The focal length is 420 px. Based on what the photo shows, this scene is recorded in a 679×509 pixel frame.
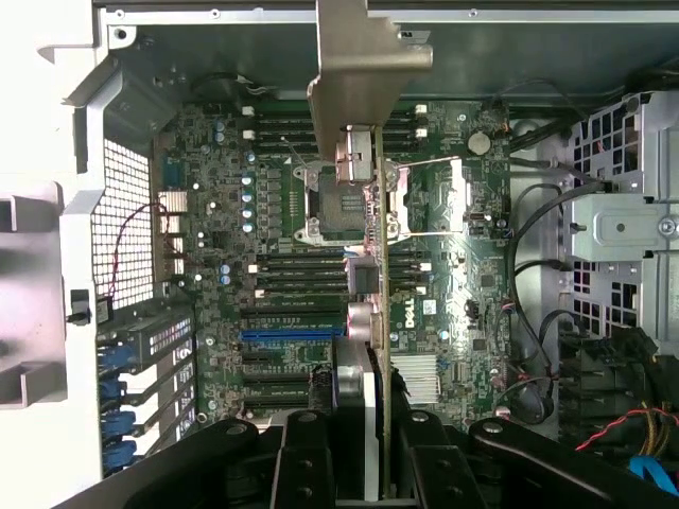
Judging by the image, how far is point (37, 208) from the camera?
0.365m

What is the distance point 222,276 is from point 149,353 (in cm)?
10.8

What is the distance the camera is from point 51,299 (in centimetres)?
38.3

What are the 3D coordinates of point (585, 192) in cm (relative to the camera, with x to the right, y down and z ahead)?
(18.4, -5.0, 30.9)

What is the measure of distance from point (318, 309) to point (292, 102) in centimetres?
18.3

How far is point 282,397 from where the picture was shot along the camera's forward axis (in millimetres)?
375

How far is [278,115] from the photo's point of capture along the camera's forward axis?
36.3cm

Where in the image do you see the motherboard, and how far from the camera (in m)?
(275, 212), 0.364 m

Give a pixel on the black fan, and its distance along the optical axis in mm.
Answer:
[349,387], 117 mm

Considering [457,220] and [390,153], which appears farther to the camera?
[390,153]

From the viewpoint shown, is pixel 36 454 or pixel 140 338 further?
pixel 36 454

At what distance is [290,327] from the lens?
14.66 inches

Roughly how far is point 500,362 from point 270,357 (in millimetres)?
208

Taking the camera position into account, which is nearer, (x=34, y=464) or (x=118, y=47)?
(x=118, y=47)

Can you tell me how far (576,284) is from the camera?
378 millimetres

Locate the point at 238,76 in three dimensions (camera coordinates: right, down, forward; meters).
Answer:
(-0.076, -0.138, 0.314)

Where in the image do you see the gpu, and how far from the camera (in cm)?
[373, 317], 13.5 cm

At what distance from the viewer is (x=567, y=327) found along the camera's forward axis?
385mm

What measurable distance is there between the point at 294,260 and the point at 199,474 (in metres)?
0.287

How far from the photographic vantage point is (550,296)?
0.389 metres

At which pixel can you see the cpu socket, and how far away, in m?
[334,202], 0.368 m
